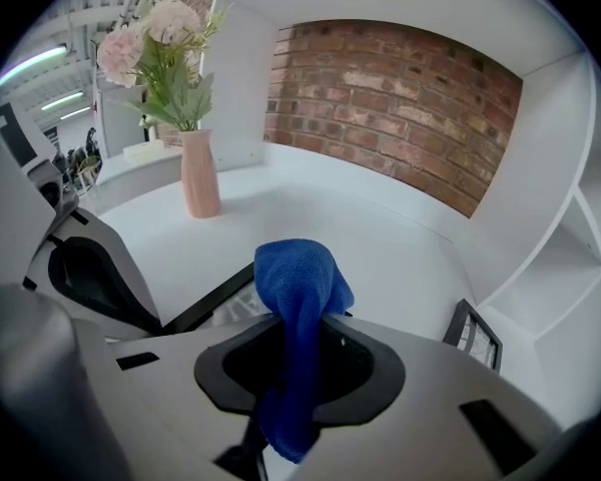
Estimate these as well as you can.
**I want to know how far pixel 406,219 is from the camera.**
Roughly 0.355 metres.

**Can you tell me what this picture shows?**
A gripper holds a blue cloth over a white surface, with a pink vase of flowers and a patch of brick wall behind it.

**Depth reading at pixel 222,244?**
Maybe 0.188 metres.

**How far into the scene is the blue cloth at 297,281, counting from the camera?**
Roughly 0.106 metres from the viewpoint.

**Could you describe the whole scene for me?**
A wide-angle view looks over a gripper with white and black parts holding a blue cloth above a white surface. A pink vase with pale flowers stands toward the left, a black-framed item sits on the right near white shelving, and a section of red brick wall is at the back. Beyond the left side, a larger room with bright ceiling lights is visible.

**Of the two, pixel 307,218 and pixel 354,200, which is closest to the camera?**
Pixel 307,218 is nearer the lens.

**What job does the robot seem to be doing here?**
It seems to be wiping down the white surface with a cloth.

